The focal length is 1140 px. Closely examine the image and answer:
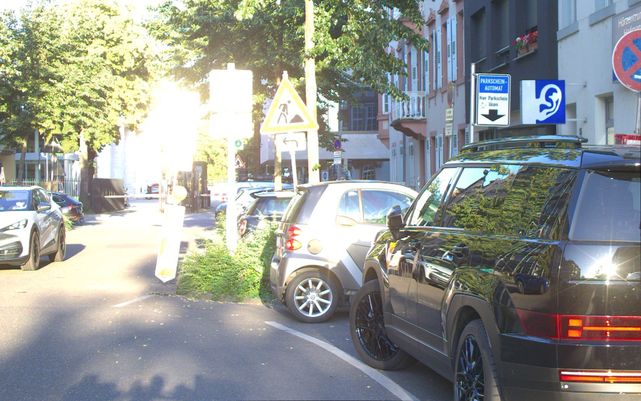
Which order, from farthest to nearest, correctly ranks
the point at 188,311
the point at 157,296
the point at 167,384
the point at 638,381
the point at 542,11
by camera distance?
the point at 542,11, the point at 157,296, the point at 188,311, the point at 167,384, the point at 638,381

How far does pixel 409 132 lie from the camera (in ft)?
153

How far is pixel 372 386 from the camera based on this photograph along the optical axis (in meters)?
8.54

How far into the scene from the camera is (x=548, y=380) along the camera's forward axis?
5.52 m

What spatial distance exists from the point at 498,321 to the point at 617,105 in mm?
15093

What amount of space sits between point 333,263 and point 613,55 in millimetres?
9738

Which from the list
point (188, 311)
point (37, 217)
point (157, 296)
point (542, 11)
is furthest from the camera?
point (542, 11)

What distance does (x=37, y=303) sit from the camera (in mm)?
14910

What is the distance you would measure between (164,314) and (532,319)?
327 inches

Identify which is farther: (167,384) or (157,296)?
(157,296)

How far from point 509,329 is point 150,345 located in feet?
18.3

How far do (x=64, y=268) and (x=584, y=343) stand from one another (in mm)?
17671

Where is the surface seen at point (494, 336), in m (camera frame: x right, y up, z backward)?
(0.97, -0.76, -6.27)

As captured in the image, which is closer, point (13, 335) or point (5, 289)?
point (13, 335)

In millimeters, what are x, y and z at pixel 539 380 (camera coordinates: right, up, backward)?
(1077, -891, -5585)

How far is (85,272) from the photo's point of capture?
68.8 feet

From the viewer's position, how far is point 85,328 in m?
12.0

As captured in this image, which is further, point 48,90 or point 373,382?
point 48,90

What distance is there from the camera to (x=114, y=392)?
831cm

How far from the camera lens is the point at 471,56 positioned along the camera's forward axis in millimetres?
33278

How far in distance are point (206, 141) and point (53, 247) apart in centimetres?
616

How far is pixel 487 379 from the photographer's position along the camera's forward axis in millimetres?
6393

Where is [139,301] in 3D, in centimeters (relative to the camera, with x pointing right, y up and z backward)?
(-240, -139, -1532)
